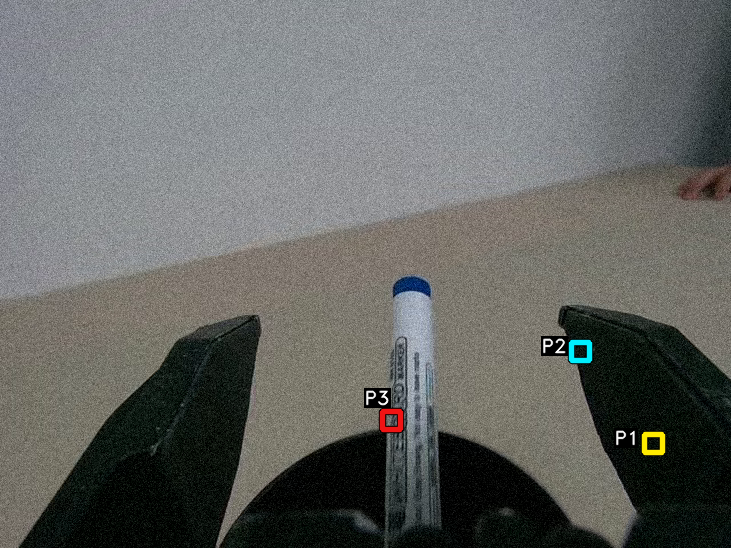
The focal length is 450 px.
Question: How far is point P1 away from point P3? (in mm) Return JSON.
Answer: {"value_mm": 58}

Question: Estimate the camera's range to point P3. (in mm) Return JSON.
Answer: {"value_mm": 112}

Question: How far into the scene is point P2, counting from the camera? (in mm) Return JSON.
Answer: {"value_mm": 95}

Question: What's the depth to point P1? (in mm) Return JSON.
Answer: {"value_mm": 72}

